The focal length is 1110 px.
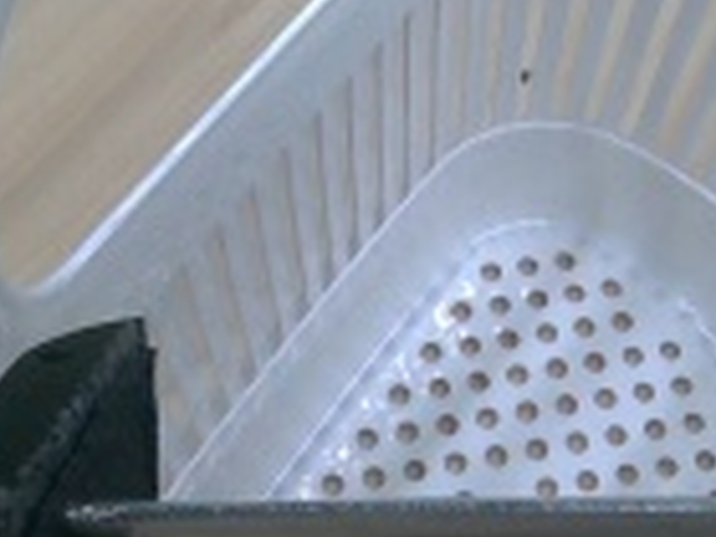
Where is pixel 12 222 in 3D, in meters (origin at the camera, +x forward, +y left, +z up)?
(0.258, 0.079, 0.010)

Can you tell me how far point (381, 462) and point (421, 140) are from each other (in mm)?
65

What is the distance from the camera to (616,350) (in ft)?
0.78

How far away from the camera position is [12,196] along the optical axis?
261 millimetres

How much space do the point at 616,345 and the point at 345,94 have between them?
0.10 meters

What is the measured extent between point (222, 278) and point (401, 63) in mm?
49

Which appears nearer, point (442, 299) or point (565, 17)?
point (565, 17)

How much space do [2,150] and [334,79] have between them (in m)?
0.13

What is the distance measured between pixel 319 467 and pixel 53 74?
0.409ft

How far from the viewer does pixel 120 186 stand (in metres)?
0.26

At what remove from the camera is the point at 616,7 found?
0.655ft

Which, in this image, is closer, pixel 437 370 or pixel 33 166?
pixel 437 370

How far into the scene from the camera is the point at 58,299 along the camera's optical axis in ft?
0.40

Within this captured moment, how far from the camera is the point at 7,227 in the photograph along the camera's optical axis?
257 millimetres

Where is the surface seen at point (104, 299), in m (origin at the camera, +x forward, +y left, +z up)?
(0.141, 0.032, -0.004)

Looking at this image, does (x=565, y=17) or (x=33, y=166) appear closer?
(x=565, y=17)

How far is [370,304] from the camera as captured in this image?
22.8cm

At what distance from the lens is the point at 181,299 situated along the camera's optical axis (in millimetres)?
160

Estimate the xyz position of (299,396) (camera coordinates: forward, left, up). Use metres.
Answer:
(0.216, 0.011, -0.025)

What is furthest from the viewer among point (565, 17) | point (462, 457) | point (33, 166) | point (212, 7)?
point (212, 7)

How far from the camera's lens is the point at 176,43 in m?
0.28

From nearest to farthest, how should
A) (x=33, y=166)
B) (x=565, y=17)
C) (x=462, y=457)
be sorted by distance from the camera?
(x=565, y=17)
(x=462, y=457)
(x=33, y=166)

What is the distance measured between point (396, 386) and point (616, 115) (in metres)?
0.07
